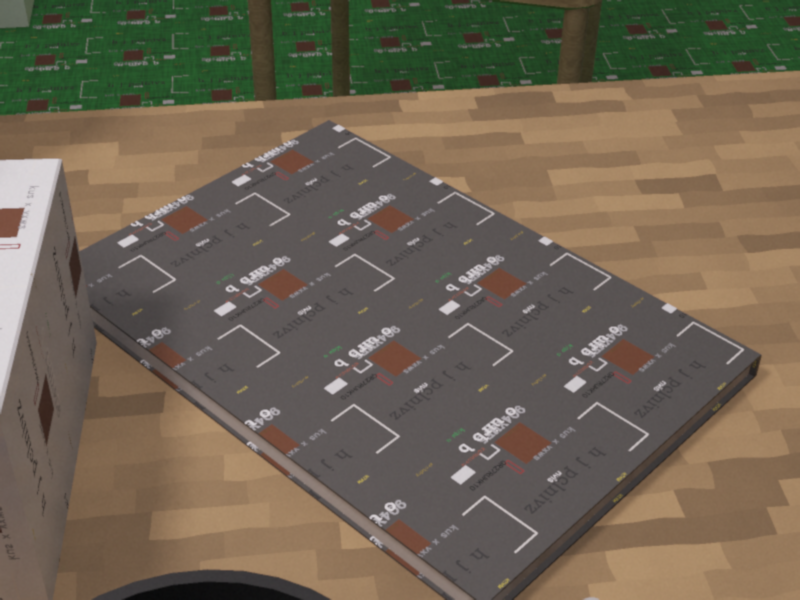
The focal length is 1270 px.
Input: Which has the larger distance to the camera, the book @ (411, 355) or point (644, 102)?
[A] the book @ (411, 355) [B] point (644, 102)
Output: [B] point (644, 102)
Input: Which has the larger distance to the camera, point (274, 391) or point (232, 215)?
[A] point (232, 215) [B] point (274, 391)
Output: [A] point (232, 215)
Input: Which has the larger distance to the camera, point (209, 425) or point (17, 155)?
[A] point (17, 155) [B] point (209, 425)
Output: [A] point (17, 155)
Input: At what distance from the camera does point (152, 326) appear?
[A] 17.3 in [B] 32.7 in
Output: [A] 17.3 in
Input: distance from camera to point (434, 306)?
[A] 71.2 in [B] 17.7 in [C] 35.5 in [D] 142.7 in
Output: [B] 17.7 in
